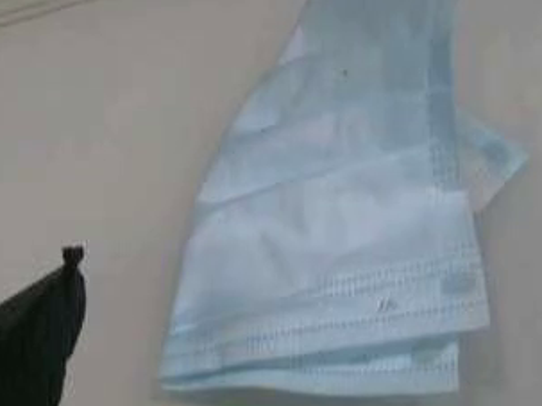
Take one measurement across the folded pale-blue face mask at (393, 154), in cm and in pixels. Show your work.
Real size: about 9.2 cm
Opposite edges: (234, 118), (508, 180)
Apparent size = sqrt((508 - 234)^2 + (180 - 118)^2) = 281 px
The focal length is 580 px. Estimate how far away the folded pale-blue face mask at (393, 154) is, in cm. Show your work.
Depth = focal length * real size / apparent size = 580 * 9.2 / 281 = 19.0 cm
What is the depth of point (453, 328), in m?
0.155
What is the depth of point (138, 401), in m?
0.165
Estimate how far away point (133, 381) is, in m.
0.168
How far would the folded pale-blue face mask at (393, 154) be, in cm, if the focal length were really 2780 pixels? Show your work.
Depth = focal length * real size / apparent size = 2780 * 9.2 / 281 = 91.0 cm
